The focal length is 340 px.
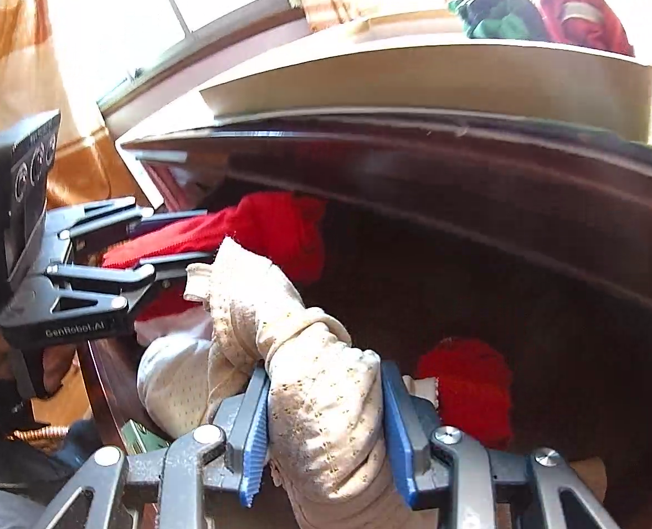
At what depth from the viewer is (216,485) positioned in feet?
0.240

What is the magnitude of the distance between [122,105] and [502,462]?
233.7cm

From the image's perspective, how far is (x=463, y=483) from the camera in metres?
0.068

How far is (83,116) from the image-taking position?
1.558 m

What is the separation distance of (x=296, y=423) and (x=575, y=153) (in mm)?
134

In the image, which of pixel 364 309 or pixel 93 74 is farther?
pixel 93 74

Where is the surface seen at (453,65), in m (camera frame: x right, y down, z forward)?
(0.052, -0.083, 0.118)

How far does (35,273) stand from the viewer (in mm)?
178

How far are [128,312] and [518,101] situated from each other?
234mm

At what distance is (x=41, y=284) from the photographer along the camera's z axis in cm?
17.6

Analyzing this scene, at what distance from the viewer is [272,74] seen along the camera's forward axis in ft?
0.662

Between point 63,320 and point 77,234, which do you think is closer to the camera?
point 63,320

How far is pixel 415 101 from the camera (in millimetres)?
148

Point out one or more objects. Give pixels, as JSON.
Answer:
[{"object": "open drawer", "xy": [542, 288]}]

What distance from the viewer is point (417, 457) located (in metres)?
0.082

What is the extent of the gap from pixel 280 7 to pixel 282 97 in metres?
1.349

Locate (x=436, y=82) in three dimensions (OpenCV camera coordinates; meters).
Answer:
(0.048, -0.081, 0.131)

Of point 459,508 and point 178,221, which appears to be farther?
point 178,221
